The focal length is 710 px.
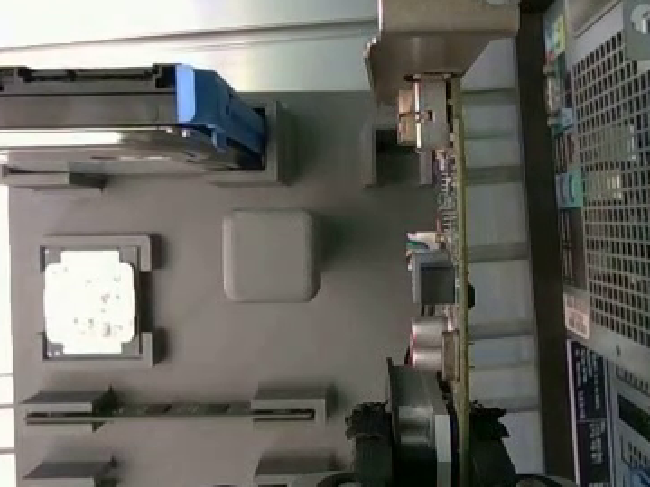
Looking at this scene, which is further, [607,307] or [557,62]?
[557,62]

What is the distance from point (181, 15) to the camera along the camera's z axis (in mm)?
368

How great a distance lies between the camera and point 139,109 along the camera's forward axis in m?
0.21

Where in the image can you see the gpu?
[446, 273]

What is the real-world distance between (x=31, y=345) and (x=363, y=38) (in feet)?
0.74

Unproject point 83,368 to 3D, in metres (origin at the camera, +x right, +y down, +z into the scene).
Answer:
(-0.117, 0.061, 0.358)

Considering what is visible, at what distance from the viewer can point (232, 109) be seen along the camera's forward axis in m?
0.25

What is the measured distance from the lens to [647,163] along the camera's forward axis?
0.22 meters

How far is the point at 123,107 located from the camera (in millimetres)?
213

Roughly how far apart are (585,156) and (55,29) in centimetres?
27.2

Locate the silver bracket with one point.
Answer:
(434, 8)

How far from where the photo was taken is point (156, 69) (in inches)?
8.33

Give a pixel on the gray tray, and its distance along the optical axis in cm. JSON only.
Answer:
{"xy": [318, 381], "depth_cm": 36.2}

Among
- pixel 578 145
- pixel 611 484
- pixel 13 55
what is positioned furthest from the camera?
pixel 13 55

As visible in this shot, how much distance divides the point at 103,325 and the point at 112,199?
63mm

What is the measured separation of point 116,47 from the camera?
0.37m

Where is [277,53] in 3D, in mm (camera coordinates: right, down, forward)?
(-24, -98, 365)

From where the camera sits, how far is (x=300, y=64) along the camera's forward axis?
36.4 centimetres

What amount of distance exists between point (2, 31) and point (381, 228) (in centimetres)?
22.0
